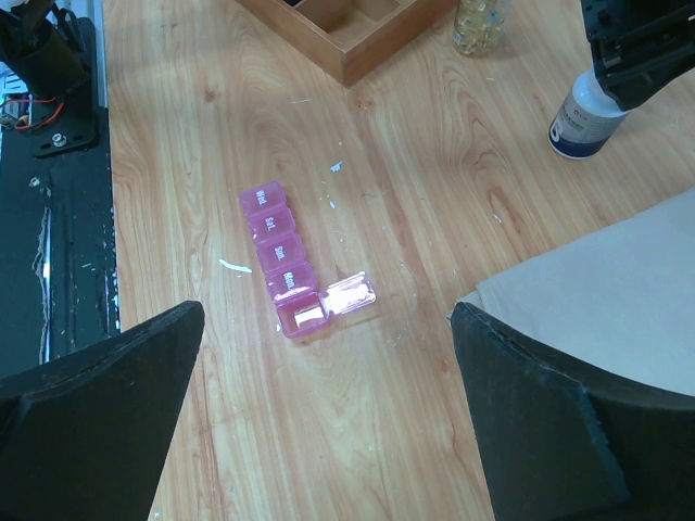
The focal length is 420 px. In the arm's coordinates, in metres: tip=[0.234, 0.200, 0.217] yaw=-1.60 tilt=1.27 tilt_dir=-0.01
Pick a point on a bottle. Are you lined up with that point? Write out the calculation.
Bottle: pixel (590, 116)
Spot straight below the gripper: (349, 381)
Error right in the picture: about 0.204 m
Error up in the picture: about 0.205 m
Picture right, in the arm's axes = (cos(yaw), sin(yaw)) = (cos(-1.60), sin(-1.60)) = (-0.029, -1.000)
Picture up, in the arm's axes = (-sin(yaw), cos(yaw)) = (1.000, -0.029)
Move = error right * picture right + error up * picture up = 0.204 * (-0.029, -1.000) + 0.205 * (1.000, -0.029) = (0.199, -0.210) m
Target = tip + move = (0.234, 0.200) + (0.199, -0.210) = (0.433, -0.010) m
Length of the move = sqrt(0.199^2 + (-0.210)^2) = 0.289 m
Lined up (within 0.02 m)? 0.289 >= 0.02, so no
